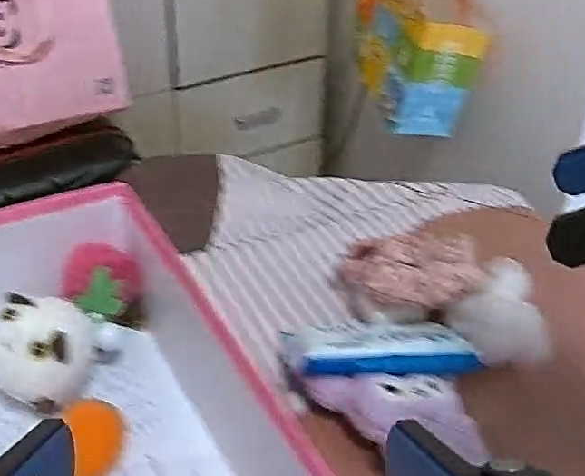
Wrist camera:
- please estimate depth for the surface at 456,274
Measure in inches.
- 18.1 in
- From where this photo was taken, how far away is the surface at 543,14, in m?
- 0.864 m
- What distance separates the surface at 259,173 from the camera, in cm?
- 73.7 cm
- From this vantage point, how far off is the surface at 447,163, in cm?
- 114.4 cm
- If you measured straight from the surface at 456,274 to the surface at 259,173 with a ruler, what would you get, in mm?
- 328 mm
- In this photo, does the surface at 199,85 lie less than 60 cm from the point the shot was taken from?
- no
